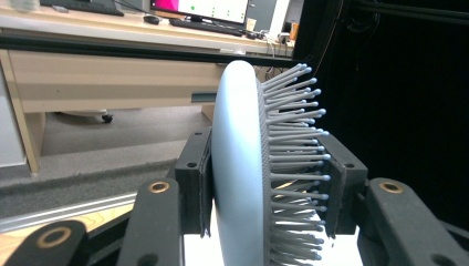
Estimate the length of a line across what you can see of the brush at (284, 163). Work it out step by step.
Physical size ~ 3.9 cm
Edges: (214, 163), (323, 163)
Size in pixels = 323 - 214 = 109 px
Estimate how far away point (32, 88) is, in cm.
102.4
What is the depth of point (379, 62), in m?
1.225
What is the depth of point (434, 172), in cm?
106.1
